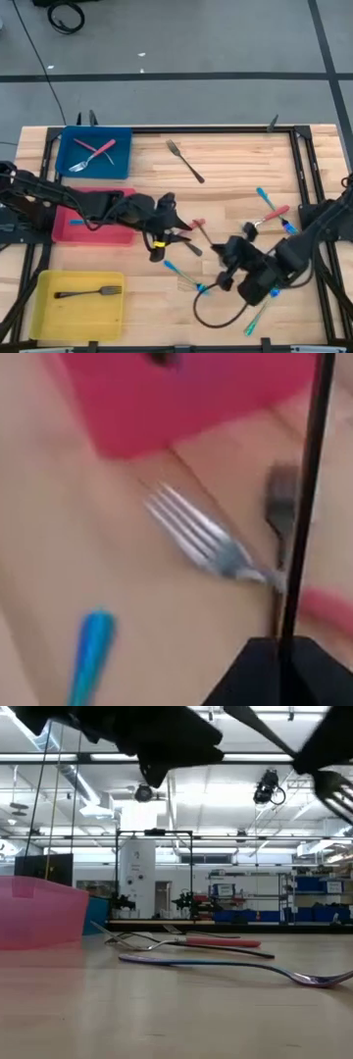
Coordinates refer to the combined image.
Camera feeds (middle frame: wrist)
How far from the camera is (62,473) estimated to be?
380mm

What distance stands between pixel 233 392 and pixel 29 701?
0.227 m

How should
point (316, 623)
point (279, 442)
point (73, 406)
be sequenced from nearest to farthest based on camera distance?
point (316, 623), point (279, 442), point (73, 406)

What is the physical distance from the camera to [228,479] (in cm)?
36.3

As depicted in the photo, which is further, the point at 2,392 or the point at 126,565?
the point at 2,392

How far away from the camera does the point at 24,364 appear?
0.465 metres

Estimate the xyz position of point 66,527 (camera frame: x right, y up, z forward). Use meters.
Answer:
(-0.065, 0.001, 0.348)

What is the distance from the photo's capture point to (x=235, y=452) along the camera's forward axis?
1.242ft

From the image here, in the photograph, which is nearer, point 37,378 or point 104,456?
point 104,456

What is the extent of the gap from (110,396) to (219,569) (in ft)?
0.391

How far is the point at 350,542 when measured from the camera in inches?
12.64

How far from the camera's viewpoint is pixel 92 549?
0.335 metres

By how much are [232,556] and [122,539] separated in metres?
0.066

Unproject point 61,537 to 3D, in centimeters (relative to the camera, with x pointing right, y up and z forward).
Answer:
(-6.7, -0.5, 34.3)

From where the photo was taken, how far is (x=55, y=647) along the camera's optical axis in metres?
0.295

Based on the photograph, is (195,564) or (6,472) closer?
(195,564)

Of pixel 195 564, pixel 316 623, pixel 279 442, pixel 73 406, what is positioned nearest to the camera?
pixel 316 623

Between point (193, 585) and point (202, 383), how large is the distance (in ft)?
0.429

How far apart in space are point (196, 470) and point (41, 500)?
99 mm

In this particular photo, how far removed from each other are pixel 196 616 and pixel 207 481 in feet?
0.331

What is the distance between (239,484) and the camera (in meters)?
0.359

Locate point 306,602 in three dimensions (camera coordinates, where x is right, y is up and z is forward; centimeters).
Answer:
(6.8, -3.8, 29.2)

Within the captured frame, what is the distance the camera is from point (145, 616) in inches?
11.87
